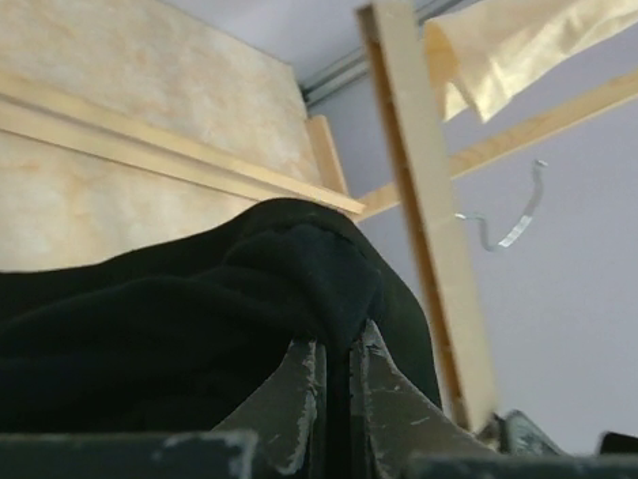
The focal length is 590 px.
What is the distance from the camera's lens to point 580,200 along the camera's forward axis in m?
0.654

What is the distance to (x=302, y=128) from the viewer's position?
73.9 cm

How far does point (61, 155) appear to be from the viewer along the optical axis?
0.406 m

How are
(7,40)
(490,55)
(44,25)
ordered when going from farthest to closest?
(44,25) → (7,40) → (490,55)

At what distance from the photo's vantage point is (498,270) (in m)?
0.700

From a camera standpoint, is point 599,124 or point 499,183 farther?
point 499,183

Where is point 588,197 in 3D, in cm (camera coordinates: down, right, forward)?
(-4.7, 30.4, 65.1)

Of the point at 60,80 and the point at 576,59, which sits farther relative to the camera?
the point at 576,59

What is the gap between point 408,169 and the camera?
241 millimetres

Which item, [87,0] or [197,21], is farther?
[197,21]

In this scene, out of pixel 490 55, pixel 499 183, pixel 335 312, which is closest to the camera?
pixel 335 312

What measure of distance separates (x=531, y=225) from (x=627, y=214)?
104mm

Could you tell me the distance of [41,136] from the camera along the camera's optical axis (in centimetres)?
39.3

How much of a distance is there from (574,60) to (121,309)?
66.2 centimetres

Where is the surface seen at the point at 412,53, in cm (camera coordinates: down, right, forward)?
(-7.7, 3.9, 24.4)

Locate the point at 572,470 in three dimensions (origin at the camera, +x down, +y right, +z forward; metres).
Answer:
(0.013, 0.014, 0.032)

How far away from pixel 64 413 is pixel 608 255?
0.632 metres

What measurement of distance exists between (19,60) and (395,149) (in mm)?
301

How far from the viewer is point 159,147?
17.51 inches

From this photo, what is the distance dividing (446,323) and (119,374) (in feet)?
0.497

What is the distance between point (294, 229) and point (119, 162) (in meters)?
0.335

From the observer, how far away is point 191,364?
132 millimetres

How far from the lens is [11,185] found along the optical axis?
0.365 meters
